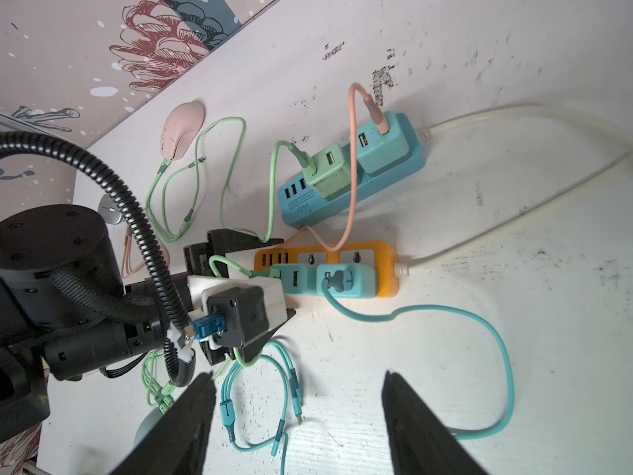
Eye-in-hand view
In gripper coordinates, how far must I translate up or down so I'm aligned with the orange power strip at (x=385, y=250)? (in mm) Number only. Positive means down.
28
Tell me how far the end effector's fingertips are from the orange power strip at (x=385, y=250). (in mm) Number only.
162
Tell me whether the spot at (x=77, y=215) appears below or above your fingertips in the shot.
above
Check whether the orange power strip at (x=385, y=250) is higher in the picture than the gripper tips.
yes
